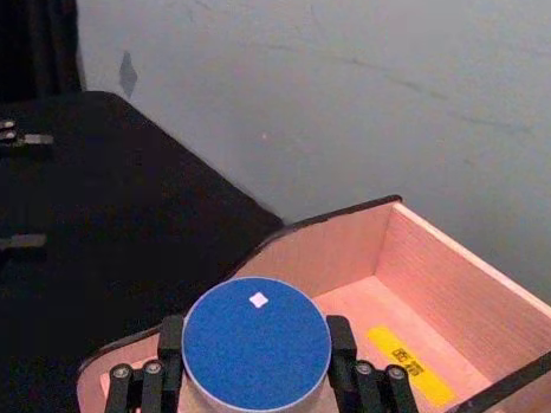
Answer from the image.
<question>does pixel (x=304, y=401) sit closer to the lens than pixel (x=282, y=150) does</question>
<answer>yes</answer>
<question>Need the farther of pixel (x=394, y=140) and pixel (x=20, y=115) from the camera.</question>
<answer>I think pixel (x=20, y=115).</answer>
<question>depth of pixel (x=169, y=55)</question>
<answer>Approximately 577 millimetres.</answer>
